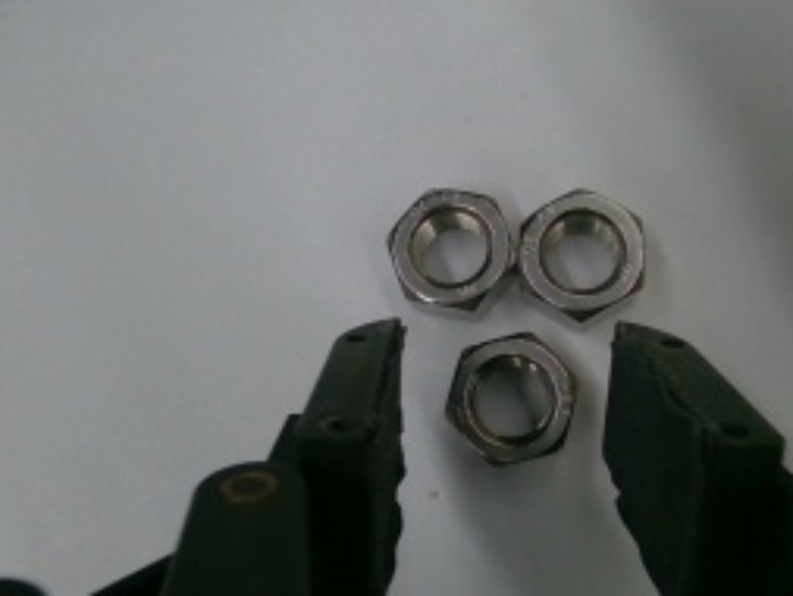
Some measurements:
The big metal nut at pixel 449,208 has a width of 2.2cm.
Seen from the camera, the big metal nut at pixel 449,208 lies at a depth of 12.2cm.
